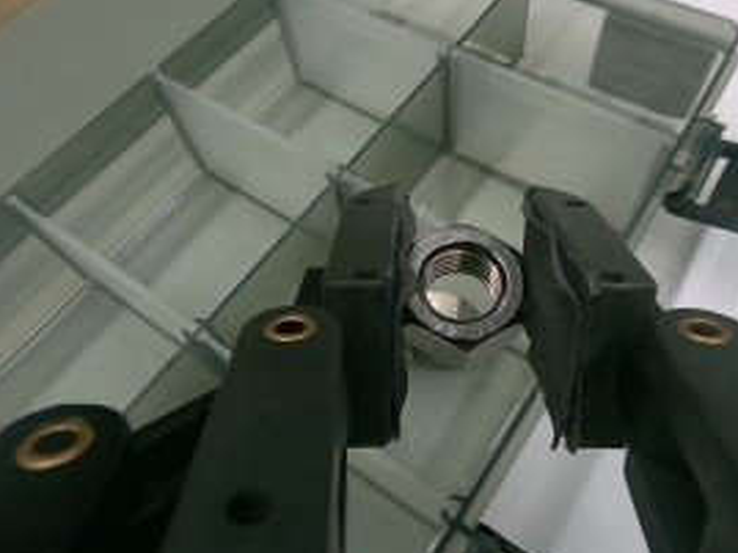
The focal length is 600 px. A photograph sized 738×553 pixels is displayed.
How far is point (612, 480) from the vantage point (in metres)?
0.141

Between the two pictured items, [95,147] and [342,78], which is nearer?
[95,147]

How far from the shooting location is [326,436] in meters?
0.058

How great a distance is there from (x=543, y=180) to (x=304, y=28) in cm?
9.0

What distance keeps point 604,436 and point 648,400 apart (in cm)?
1.2

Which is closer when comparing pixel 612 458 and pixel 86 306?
pixel 612 458

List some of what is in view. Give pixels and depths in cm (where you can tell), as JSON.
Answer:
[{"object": "open smoky-grey organizer box", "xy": [651, 67], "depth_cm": 17.3}, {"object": "steel hex nut", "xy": [466, 293]}]

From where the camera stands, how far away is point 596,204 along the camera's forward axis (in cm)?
16.8

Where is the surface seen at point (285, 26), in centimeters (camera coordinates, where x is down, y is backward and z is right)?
(-8.1, -19.4, -2.7)

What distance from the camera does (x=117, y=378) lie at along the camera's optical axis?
6.64 inches

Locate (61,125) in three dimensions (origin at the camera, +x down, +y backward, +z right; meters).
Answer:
(-0.054, -0.220, -0.108)

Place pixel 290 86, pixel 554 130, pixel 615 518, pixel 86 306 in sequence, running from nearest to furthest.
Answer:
pixel 615 518, pixel 554 130, pixel 86 306, pixel 290 86

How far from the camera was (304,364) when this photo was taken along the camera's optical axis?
0.222ft

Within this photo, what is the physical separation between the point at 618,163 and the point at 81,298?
156 mm

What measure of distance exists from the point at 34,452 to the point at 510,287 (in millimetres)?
66

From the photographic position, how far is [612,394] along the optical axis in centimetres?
7.7

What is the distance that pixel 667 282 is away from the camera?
0.164 m

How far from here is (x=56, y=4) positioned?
0.255 meters
